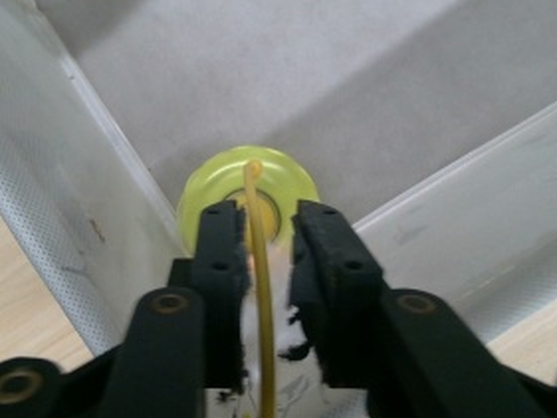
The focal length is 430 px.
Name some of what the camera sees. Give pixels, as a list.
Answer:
- thin yellow band [260, 276]
- yellow-green ring [290, 181]

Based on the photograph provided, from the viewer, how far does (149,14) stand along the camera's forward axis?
0.964 feet

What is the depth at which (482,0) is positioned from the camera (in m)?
0.306

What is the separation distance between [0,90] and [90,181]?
53 millimetres

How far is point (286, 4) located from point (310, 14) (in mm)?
18

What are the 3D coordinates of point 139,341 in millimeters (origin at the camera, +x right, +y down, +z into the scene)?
(-21, 20, 62)

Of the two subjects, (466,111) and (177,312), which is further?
(466,111)

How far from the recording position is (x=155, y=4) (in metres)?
0.294

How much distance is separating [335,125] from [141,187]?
0.464ft

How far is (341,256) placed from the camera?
0.280ft

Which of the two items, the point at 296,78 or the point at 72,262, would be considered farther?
the point at 296,78

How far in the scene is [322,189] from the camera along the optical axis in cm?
30.4

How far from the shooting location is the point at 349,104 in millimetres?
304

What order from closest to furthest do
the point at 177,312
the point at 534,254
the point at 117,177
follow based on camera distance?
the point at 177,312 → the point at 534,254 → the point at 117,177

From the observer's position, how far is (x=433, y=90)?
306 mm

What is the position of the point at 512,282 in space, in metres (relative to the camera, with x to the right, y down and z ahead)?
(0.064, 0.020, 0.126)

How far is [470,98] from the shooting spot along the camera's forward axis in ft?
1.008

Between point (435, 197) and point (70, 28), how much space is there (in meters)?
0.272
